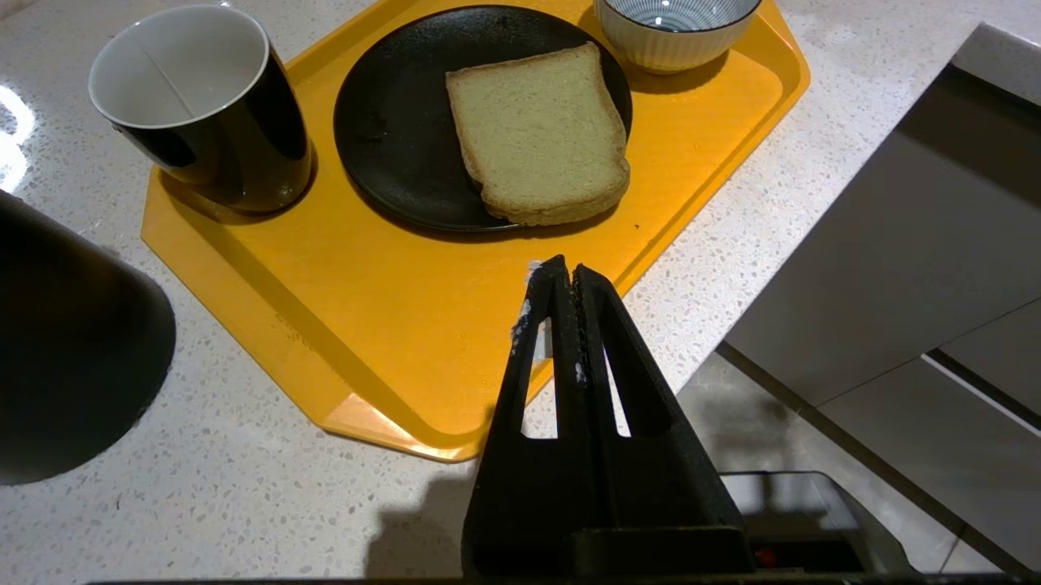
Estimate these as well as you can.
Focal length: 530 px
1. Camera-to-yellow tray range?
From where the picture was taken, the yellow tray is about 32.4 centimetres away.
2. Let's figure out how wide the bread is.
In reality, the bread is 10.4 centimetres wide.
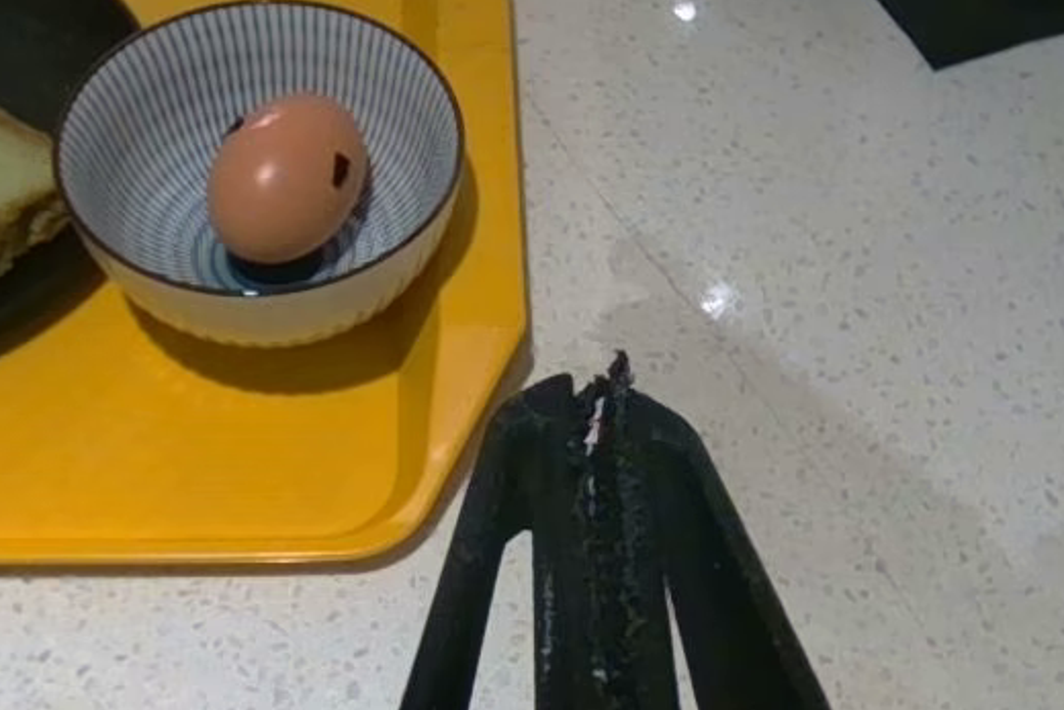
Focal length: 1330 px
3. Camera-to-egg range?
From where the picture was taken, the egg is about 38.1 centimetres away.
4. Let's figure out how wide the egg is.
In reality, the egg is 5.0 centimetres wide.
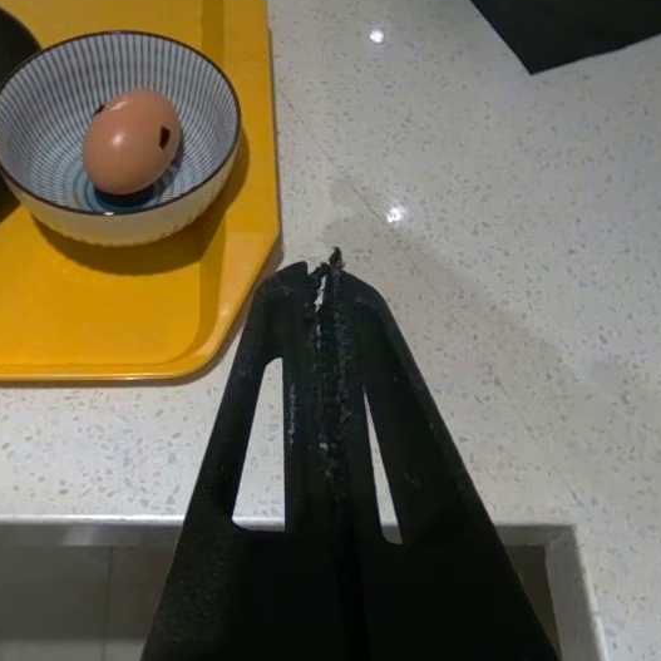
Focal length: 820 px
5. Camera-to-egg range?
From where the picture was taken, the egg is about 37.7 centimetres away.
